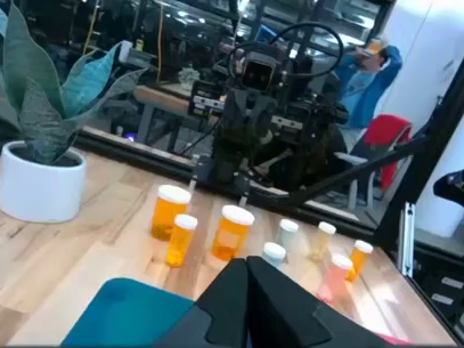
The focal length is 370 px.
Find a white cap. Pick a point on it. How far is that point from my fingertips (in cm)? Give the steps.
Where the fingertips would meet: at (244, 273), depth ≈ 11.0 cm
White cap: at (235, 212), depth ≈ 50.3 cm
Forward = object depth - fingertip depth = 50.3 - 11.0 = 39.3 cm
Right of the fingertips ≈ 2.5 cm
Down from the fingertips ≈ -1.4 cm
Total distance = sqrt(forward^2 + right^2 + down^2) = sqrt(39.3^2 + 2.5^2 + (-1.4)^2) = 39.4 cm
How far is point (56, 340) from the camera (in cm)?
29.7
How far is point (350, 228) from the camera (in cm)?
77.5
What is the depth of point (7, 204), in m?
0.437
